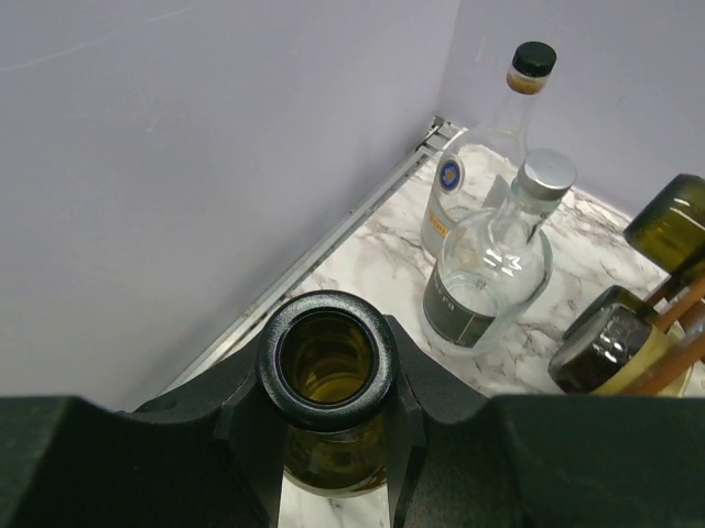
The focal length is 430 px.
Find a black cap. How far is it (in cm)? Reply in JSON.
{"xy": [534, 57], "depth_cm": 29.8}
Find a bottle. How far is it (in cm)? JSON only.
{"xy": [483, 158], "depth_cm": 37.6}
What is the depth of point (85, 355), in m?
0.333
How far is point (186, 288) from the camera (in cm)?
38.9
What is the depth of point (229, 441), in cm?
7.6
